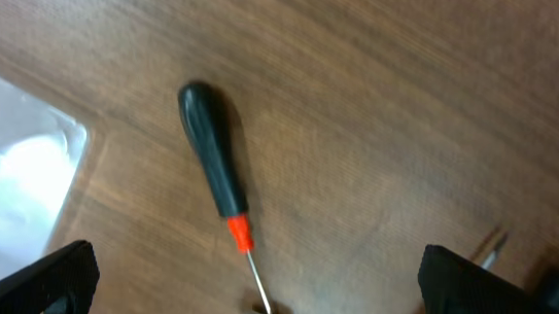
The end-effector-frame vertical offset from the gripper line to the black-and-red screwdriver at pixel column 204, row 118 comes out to 0.9 cm up.
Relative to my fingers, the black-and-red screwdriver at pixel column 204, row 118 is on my left.
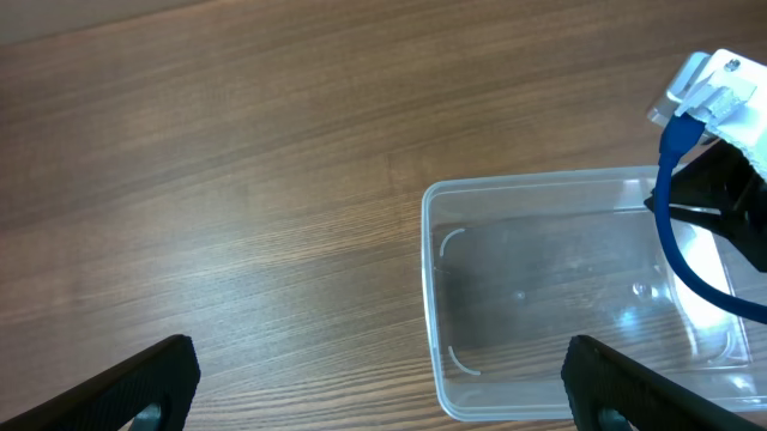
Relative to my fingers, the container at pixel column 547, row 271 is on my right.
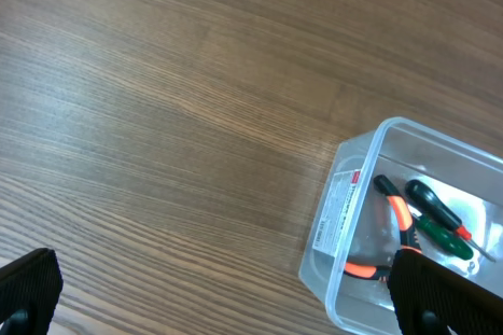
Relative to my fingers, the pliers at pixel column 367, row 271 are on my right.
